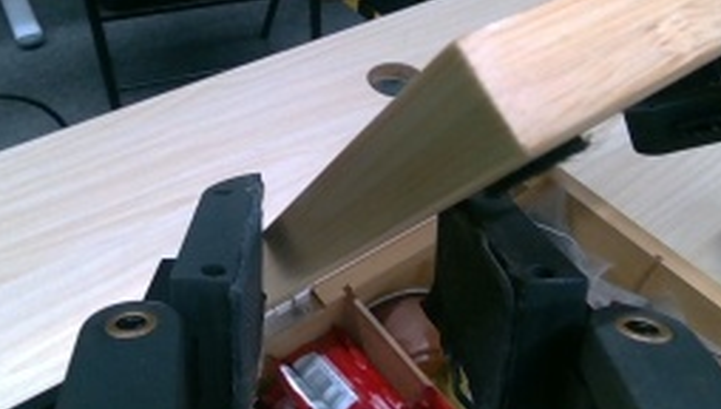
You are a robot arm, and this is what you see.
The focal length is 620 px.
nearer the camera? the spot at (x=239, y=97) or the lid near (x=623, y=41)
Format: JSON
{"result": "lid near (x=623, y=41)"}
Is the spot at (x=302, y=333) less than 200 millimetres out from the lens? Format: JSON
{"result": false}
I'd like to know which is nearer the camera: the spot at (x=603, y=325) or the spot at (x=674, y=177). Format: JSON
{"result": "spot at (x=603, y=325)"}
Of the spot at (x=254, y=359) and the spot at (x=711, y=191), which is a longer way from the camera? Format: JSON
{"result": "spot at (x=711, y=191)"}
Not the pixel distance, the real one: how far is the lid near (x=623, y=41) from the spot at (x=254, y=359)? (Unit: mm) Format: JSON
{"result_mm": 61}
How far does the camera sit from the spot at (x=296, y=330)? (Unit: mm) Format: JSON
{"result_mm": 271}
